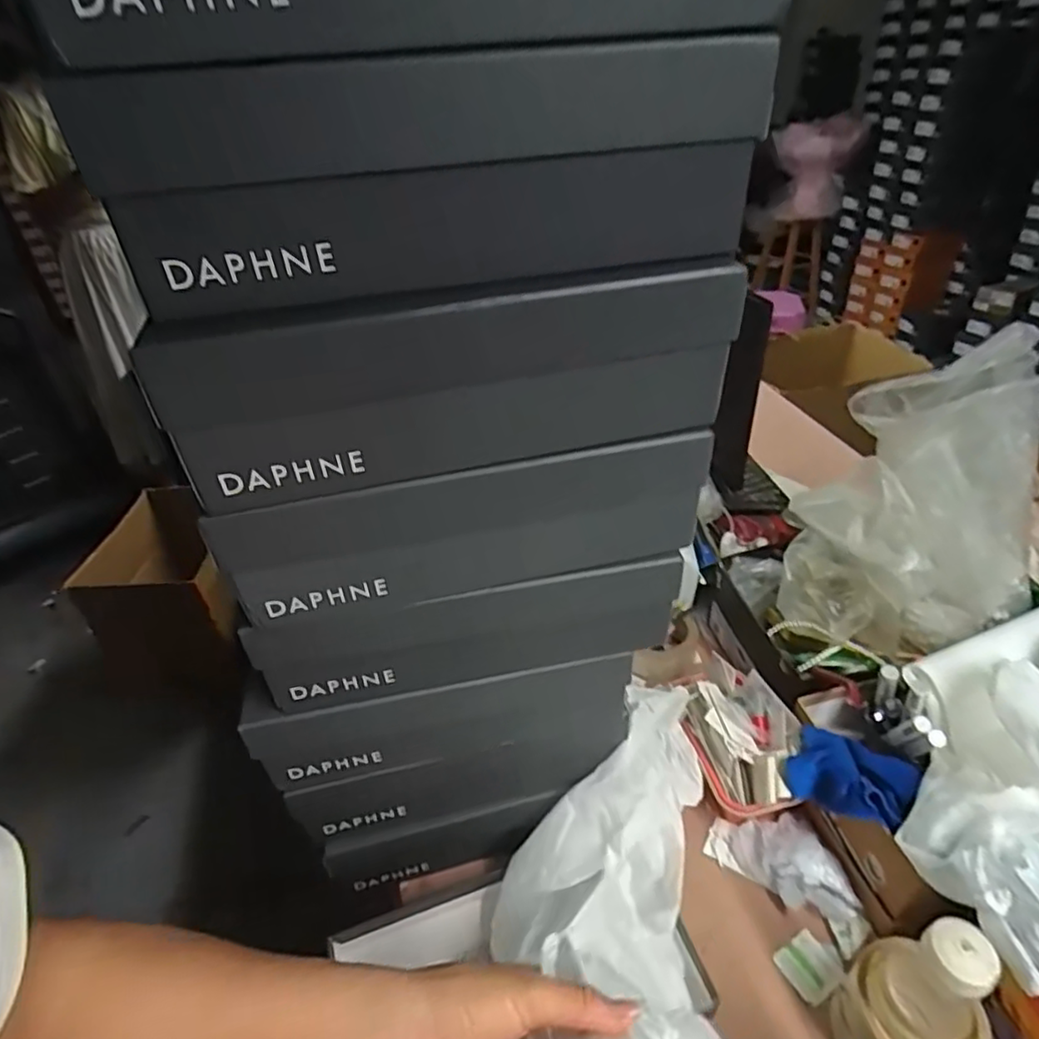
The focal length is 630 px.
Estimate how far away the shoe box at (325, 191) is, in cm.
33.0
